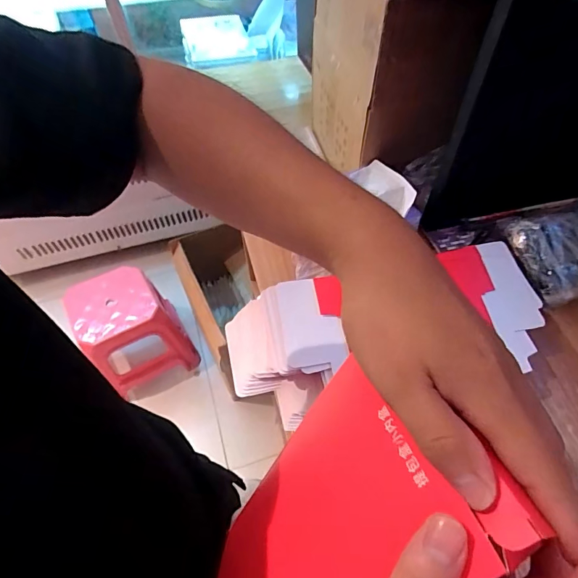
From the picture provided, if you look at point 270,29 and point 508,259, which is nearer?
point 508,259

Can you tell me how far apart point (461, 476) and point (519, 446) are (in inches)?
1.00

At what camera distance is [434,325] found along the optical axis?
0.16 m

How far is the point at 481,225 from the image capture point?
653mm

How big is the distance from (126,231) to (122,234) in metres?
0.02

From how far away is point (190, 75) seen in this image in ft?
0.83

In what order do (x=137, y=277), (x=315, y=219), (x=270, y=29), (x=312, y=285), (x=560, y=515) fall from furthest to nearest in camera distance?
(x=270, y=29)
(x=137, y=277)
(x=312, y=285)
(x=315, y=219)
(x=560, y=515)

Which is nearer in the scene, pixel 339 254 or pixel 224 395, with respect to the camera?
pixel 339 254

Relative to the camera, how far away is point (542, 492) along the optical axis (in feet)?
0.47

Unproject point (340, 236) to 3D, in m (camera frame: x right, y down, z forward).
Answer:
(0.024, -0.024, 0.187)

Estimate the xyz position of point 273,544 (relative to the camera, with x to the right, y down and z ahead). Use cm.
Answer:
(-0.8, 14.3, 22.6)

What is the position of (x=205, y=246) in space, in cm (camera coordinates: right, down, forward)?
(-26.3, -13.5, 134.8)

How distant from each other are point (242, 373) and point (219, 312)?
2.841ft

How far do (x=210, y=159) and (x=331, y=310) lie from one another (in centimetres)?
30.7

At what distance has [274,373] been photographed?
520mm

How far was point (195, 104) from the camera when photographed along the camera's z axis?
0.24 m

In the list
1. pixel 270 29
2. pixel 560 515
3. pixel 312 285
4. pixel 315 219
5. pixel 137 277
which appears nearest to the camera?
pixel 560 515

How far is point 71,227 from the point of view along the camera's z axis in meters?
1.46

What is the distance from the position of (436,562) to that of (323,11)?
2.501ft

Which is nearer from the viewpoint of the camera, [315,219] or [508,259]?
[315,219]

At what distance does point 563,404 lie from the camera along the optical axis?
0.49 meters

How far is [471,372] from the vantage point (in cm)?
15.3

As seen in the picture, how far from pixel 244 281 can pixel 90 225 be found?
574 mm
